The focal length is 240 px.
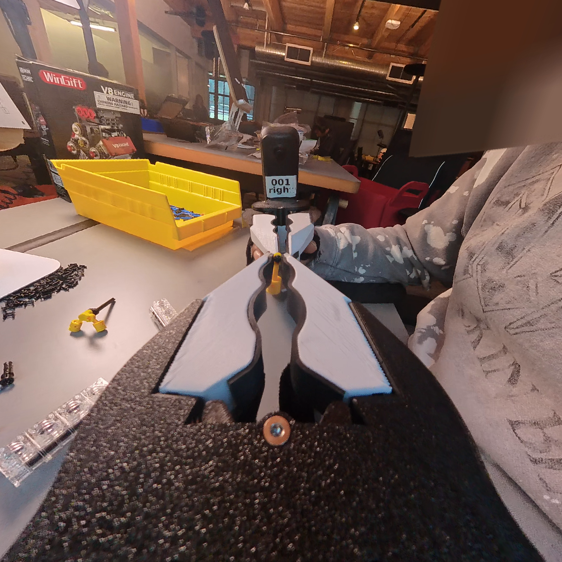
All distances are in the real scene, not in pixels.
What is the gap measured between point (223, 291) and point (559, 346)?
218mm

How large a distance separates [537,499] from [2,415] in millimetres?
363

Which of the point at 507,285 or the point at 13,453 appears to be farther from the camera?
the point at 507,285

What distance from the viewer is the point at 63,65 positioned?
297.1 centimetres

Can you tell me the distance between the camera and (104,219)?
1.539 feet

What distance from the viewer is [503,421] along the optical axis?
166mm

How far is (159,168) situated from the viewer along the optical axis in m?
0.600

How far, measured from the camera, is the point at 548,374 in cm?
15.6

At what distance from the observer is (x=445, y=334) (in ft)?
0.855

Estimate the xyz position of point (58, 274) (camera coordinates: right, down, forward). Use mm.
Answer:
(-302, -9, 320)

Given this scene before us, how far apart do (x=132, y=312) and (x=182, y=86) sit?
228.53 inches

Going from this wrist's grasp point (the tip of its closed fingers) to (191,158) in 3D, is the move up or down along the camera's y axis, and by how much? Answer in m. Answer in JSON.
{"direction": "up", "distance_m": 0.325}

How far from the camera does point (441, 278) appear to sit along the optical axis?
1.288ft

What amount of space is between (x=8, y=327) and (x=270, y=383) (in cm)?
27.4

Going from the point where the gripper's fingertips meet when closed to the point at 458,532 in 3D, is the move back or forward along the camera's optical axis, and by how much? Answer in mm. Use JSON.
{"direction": "back", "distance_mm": 113}

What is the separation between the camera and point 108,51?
3248mm

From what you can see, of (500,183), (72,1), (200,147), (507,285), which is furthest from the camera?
(200,147)

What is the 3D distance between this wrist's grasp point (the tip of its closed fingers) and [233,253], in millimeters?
328

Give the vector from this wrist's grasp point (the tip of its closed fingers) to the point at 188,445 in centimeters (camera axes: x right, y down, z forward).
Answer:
(-1.9, 4.9, -10.3)

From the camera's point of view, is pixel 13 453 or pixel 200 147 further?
pixel 200 147

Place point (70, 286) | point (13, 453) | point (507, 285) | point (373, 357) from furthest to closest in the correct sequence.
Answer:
1. point (70, 286)
2. point (507, 285)
3. point (13, 453)
4. point (373, 357)

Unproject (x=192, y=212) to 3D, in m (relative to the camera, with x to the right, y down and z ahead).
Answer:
(-0.224, -0.172, 0.594)

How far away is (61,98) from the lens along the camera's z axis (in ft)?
1.526

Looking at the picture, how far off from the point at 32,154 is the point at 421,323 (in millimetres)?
2483

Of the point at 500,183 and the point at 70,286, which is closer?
the point at 500,183

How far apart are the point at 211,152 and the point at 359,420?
73.7 centimetres

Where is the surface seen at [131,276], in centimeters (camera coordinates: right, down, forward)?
(-22.0, -0.7, 34.7)
